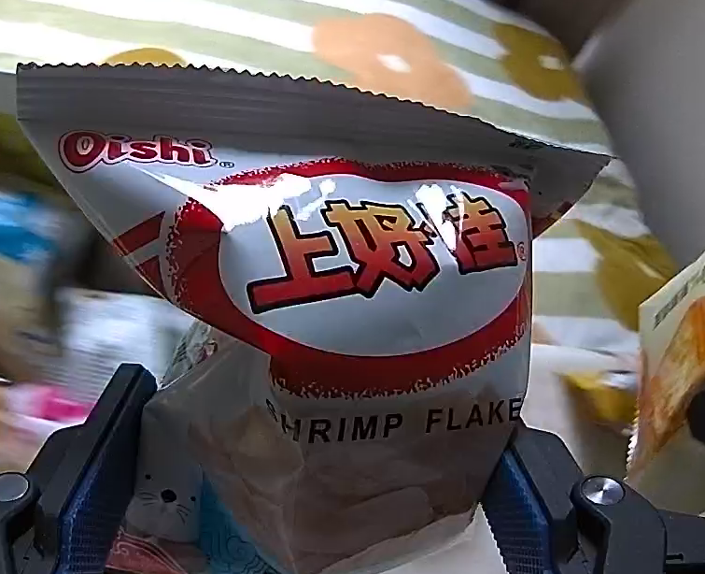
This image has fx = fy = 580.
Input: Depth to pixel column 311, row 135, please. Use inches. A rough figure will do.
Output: About 4 inches.
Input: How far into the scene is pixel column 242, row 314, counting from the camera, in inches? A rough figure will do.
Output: About 3 inches.
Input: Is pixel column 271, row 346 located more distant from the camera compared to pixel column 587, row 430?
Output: No.
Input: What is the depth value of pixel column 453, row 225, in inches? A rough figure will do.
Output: About 4 inches.
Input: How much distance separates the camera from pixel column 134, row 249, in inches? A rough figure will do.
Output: About 3 inches.
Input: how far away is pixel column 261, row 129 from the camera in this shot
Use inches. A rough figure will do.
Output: About 4 inches.
